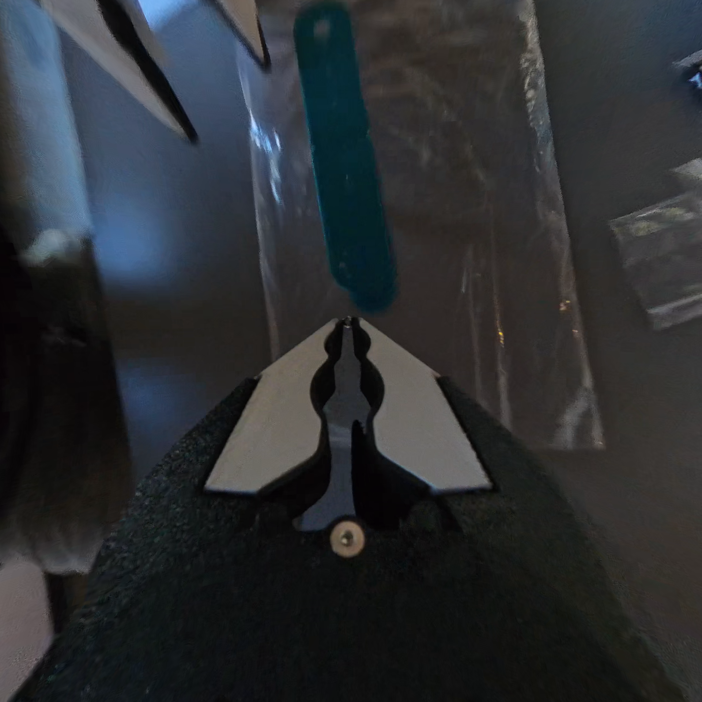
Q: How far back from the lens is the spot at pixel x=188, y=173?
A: Close to 202 mm.
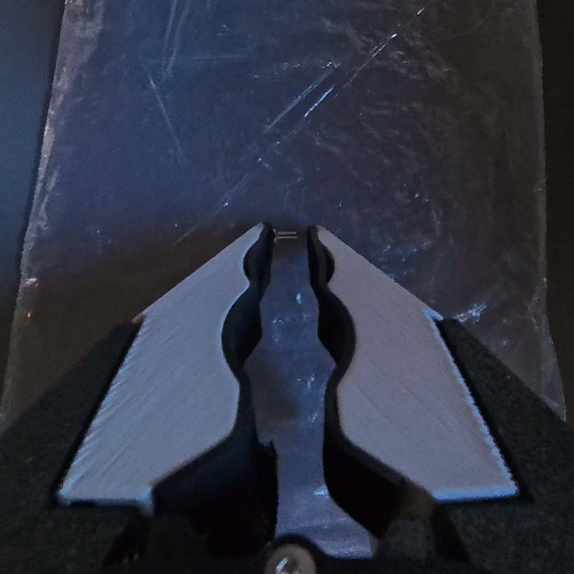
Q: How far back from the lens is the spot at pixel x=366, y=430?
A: Close to 73 mm.
